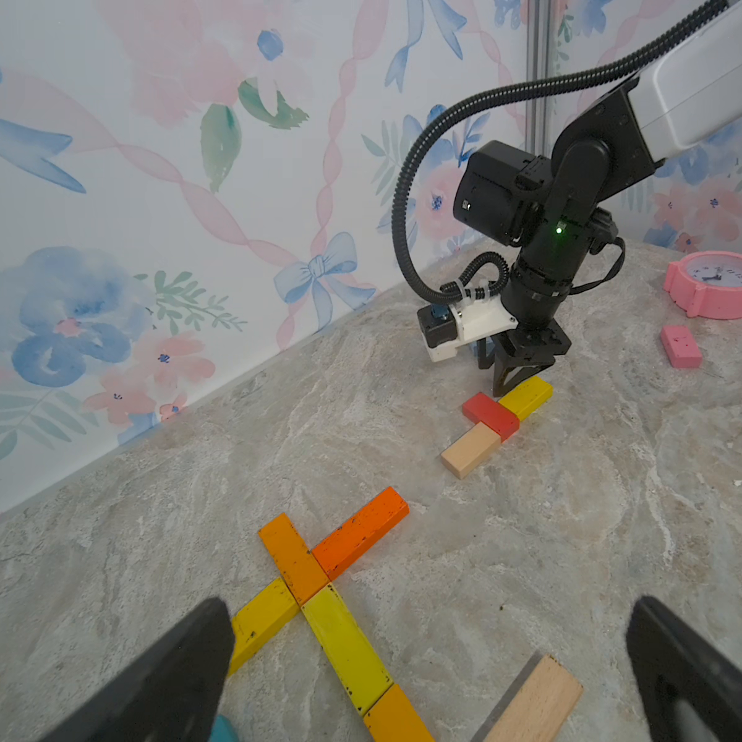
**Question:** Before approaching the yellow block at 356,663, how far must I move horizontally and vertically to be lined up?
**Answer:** 5.5 centimetres to the left, then 21.8 centimetres down

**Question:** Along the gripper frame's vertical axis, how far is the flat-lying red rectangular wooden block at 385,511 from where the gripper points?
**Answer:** 19.0 centimetres down

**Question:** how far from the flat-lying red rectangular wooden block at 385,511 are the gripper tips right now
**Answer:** ~30.0 centimetres

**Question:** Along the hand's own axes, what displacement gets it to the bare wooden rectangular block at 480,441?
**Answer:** 4.9 centimetres to the right, then 16.4 centimetres down, then 29.3 centimetres forward

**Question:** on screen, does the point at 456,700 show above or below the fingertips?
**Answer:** below

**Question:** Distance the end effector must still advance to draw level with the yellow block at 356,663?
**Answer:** ~11.7 centimetres

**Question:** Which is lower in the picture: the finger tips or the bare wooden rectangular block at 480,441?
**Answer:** the finger tips

